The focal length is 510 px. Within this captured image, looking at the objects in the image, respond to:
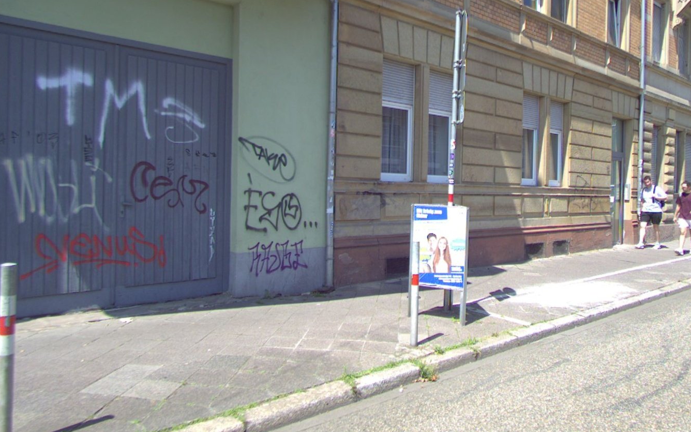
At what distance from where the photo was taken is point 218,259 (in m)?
6.52

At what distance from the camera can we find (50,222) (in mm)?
5395

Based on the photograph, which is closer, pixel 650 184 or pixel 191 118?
pixel 191 118

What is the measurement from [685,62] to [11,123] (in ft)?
60.5

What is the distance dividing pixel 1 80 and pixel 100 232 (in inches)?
66.0

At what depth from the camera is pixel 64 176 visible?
17.8ft

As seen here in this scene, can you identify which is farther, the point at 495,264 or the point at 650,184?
the point at 650,184

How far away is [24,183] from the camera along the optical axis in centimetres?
523

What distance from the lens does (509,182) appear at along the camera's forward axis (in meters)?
9.95

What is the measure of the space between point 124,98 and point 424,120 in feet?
15.0

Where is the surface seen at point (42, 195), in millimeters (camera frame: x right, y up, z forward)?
(-3030, 206, 5337)

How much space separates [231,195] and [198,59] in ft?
5.32

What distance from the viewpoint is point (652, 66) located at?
45.9ft

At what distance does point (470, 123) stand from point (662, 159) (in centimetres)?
935

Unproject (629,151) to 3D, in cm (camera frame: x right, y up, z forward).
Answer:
(778, 169, 1358)

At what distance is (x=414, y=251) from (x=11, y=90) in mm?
4356

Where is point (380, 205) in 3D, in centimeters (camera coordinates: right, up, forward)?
(55, 15, 786)

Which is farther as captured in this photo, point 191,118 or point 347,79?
point 347,79

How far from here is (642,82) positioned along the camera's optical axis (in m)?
13.4

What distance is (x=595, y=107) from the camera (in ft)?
39.2

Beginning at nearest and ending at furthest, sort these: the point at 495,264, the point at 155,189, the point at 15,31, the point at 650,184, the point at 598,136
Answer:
the point at 15,31 → the point at 155,189 → the point at 495,264 → the point at 598,136 → the point at 650,184

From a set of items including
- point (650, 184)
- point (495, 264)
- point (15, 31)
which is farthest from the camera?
point (650, 184)

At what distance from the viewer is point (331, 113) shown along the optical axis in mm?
7064
